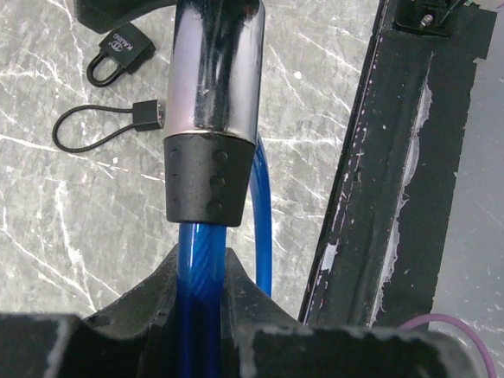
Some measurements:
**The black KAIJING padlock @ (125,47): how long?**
It comes to about 91 millimetres.

